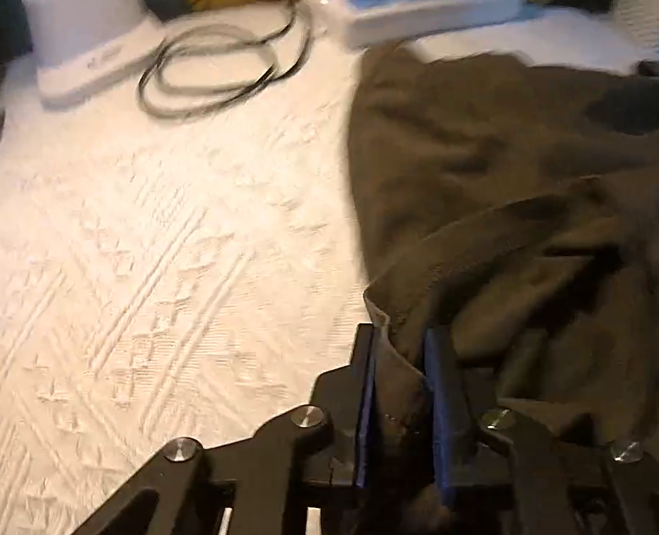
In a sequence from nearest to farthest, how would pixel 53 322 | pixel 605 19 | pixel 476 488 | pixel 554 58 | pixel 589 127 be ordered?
pixel 476 488
pixel 53 322
pixel 589 127
pixel 554 58
pixel 605 19

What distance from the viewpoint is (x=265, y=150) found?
0.20 m

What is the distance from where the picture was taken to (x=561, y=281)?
13.4 cm

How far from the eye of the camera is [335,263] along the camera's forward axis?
168 millimetres

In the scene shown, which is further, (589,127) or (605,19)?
(605,19)

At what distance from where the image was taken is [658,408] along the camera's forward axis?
0.12 meters

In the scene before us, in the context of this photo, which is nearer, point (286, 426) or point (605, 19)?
point (286, 426)

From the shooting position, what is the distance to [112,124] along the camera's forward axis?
0.691 feet

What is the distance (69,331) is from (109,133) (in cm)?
11.8

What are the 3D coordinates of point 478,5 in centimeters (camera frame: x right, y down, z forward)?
(11.0, -20.8, 26.3)

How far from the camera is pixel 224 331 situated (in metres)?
0.15

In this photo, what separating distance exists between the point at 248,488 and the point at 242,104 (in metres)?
0.20

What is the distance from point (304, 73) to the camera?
23.5cm

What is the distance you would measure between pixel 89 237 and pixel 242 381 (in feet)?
0.33

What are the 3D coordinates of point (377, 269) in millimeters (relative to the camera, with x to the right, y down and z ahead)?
(17, 1, 151)

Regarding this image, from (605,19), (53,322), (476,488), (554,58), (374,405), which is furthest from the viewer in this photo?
(605,19)

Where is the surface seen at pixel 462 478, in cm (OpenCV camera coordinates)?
(2.2, 3.8, 6.3)

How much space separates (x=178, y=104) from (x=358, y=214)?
13.6cm

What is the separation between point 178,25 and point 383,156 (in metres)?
0.23

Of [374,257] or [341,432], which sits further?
[374,257]

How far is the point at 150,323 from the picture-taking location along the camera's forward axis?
0.506 ft

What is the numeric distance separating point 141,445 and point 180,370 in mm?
33

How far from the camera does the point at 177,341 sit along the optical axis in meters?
0.15
